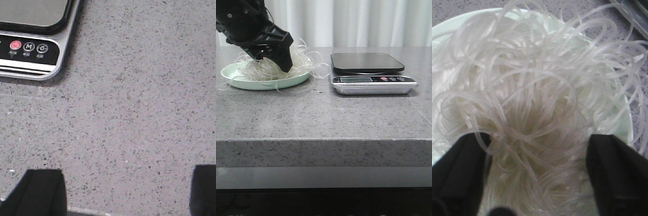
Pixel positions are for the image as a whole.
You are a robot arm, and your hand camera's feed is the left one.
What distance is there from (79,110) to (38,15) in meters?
0.116

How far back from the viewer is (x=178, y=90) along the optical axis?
347 millimetres

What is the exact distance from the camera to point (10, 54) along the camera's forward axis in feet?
1.144

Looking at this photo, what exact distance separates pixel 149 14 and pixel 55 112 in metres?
0.177

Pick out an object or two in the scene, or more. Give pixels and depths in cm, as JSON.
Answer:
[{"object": "scale", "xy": [11, 14], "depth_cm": 36.0}]

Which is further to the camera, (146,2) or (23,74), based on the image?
(146,2)

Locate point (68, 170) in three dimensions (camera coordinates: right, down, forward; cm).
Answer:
(-3.7, 5.8, 30.5)

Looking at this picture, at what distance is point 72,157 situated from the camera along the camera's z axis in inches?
12.27

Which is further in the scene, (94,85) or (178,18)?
(178,18)

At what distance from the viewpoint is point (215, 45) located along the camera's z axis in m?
0.379

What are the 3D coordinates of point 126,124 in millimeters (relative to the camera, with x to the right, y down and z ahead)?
(19, 17, 328)

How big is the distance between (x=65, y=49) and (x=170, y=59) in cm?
12.0

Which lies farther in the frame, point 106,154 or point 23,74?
point 23,74

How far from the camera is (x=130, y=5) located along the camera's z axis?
41.5 centimetres

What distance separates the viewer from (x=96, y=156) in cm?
31.1

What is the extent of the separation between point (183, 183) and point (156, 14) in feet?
0.714

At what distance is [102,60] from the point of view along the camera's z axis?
1.215ft

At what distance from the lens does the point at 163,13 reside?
40.7 centimetres
